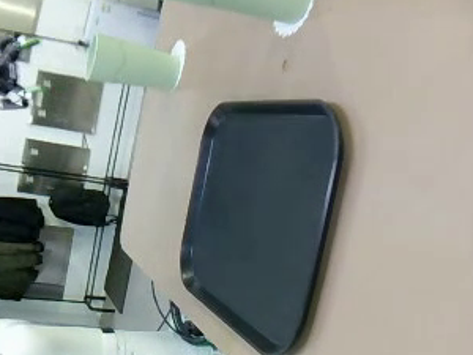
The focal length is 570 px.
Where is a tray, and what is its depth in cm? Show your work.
Location: (270, 155)
Endpoints: (238, 333), (280, 101)
Size in the image = √((280 - 238)² + (333 - 101)²) = 236 px
Actual size ≈ 26.7 cm
Distance = focal length · actual size / size in the image = 570 · 26.7 / 236 = 64.5 cm
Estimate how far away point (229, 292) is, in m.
0.704
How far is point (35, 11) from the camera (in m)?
3.967
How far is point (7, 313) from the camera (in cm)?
441.0
